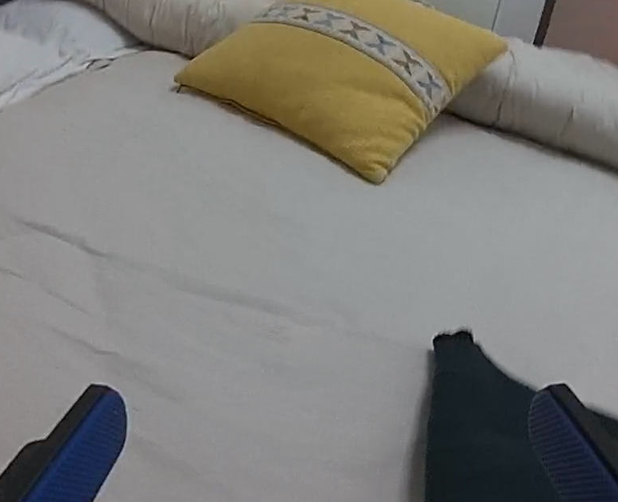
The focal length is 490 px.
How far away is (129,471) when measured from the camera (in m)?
0.276

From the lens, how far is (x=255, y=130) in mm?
720

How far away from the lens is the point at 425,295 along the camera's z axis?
46.5 cm

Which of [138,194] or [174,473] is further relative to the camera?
[138,194]

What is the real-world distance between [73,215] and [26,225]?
0.055m

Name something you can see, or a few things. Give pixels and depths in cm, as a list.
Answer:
- yellow cushion [348,66]: 70.5 cm
- rolled beige duvet [604,98]: 81.0 cm

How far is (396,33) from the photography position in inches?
28.65

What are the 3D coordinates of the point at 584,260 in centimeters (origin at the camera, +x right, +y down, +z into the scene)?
(35.2, 1.3, 56.0)

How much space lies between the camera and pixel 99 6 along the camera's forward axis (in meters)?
1.045

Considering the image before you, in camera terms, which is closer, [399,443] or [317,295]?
[399,443]

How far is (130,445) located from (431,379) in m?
0.235

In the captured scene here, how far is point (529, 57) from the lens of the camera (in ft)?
2.778

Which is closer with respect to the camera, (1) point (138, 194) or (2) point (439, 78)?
(1) point (138, 194)

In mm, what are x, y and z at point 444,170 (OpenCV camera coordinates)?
(203, -121, 711)

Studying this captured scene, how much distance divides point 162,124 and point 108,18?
1.899 feet

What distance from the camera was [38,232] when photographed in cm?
45.8

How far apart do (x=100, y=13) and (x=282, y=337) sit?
1041mm

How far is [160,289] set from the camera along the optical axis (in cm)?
41.8
